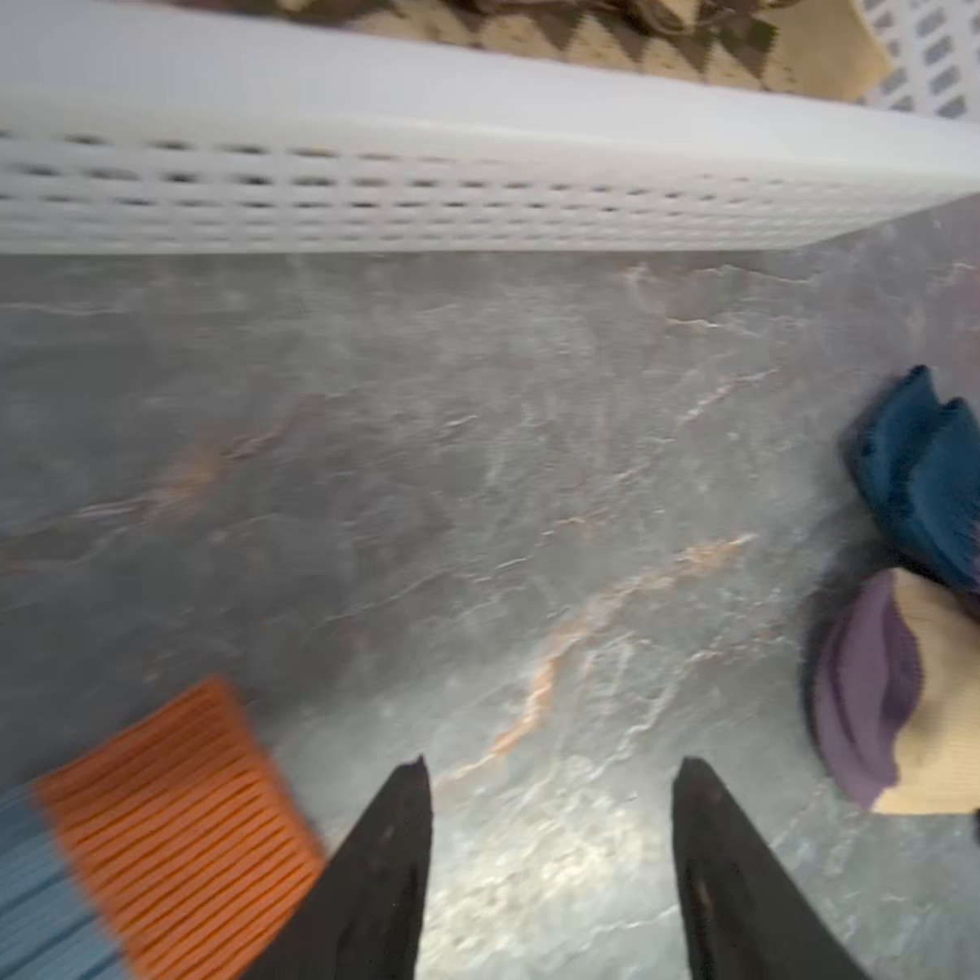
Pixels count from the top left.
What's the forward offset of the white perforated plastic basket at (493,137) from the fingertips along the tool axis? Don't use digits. twenty-one millimetres
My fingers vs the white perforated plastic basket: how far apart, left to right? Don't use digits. left six millimetres
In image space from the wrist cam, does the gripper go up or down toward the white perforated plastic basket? up
